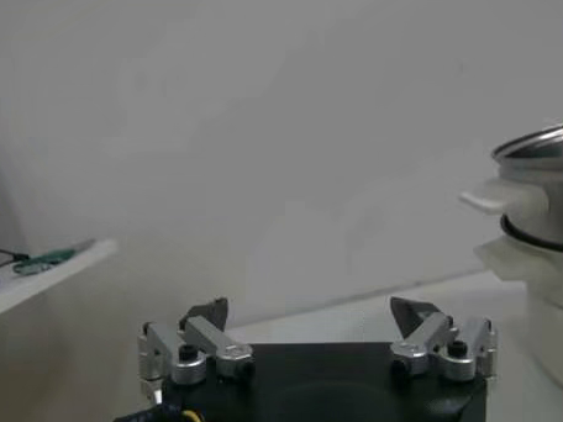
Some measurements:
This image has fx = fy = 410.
The surface at column 158, row 209 — depth? [cm] Number only.
69.4

How far does the camera sit from the surface at column 242, row 47? [cm] Number only.
63.2

From where this photo was taken, how far away is the surface at column 273, row 9? [cm] Number only.
61.7

The surface at column 417, row 127 — depth? [cm] Number only.
63.0

Report the depth value at the surface at column 325, row 61. [cm] Number only.
62.4

